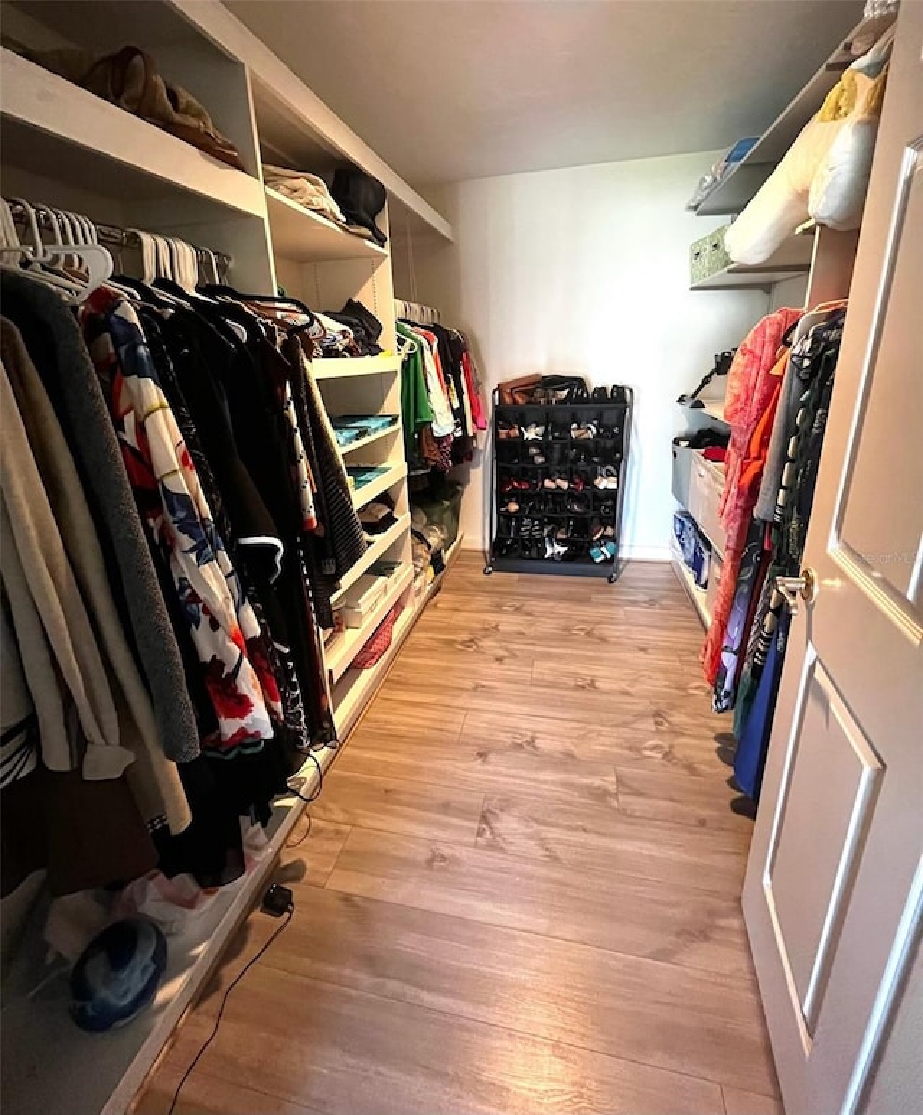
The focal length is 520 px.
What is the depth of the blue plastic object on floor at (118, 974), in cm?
107.6
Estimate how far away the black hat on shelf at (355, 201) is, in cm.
190.4
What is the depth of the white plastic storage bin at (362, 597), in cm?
206.4
